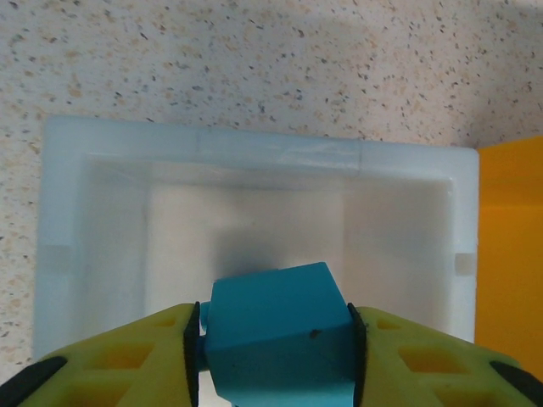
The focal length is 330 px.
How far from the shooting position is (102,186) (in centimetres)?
9.3

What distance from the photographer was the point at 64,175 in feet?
0.267

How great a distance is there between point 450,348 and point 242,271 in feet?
0.360

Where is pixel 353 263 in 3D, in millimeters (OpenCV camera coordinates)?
(43, 32, 174)

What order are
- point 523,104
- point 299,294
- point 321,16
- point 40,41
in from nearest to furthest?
point 299,294 < point 40,41 < point 321,16 < point 523,104

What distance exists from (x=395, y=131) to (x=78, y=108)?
161 millimetres

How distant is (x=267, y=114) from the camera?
0.168 m

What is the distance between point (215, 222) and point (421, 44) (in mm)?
151

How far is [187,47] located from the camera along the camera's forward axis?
0.162m

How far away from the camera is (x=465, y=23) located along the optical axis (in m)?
0.190

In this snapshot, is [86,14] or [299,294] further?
[86,14]

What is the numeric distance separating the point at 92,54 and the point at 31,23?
0.094 feet

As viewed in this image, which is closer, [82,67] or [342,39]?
[82,67]

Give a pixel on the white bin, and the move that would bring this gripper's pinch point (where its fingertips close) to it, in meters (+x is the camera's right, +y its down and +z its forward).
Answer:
[254, 144], offset (-0.006, -0.050, -0.005)

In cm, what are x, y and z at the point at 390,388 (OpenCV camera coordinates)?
(2.1, 3.3, 5.7)

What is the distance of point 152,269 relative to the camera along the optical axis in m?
0.155

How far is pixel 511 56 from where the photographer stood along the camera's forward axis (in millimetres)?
195

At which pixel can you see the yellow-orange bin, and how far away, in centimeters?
(508, 245), 15.4 centimeters

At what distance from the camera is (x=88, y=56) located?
15.4 cm
